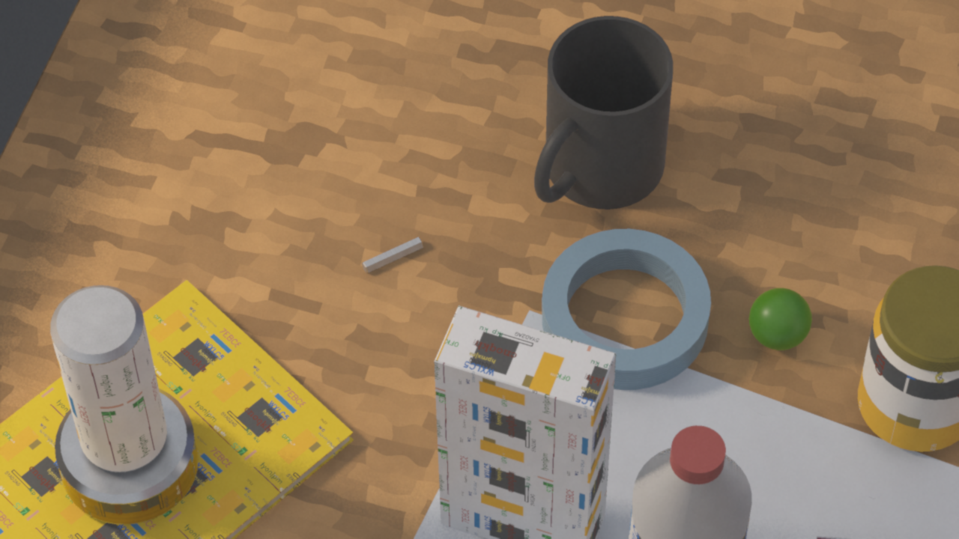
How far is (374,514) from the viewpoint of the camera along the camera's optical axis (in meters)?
1.640

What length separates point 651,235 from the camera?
172.1cm

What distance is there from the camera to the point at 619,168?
172.5 cm

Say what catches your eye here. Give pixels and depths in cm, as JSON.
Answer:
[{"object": "can", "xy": [109, 377], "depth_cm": 151.0}, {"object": "mug", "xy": [600, 141], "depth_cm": 170.0}]

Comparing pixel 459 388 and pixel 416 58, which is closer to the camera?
pixel 459 388

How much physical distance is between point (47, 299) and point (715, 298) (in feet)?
1.424

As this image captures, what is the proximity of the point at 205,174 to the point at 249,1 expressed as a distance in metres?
0.150

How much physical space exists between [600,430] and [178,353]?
32.5cm

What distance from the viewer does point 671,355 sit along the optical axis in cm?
167.1

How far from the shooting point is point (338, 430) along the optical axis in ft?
5.450

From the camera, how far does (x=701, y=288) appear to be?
1698 mm

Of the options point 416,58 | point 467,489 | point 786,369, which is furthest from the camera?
point 416,58

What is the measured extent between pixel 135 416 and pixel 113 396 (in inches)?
1.28

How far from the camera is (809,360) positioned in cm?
169.9

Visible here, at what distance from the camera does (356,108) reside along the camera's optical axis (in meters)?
1.811

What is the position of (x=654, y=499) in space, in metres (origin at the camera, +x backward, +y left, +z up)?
(-1.483, -0.098, -0.129)

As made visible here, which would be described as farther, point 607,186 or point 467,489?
point 607,186

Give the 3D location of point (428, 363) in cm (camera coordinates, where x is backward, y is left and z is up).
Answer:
(-170.0, 3.3, -6.0)
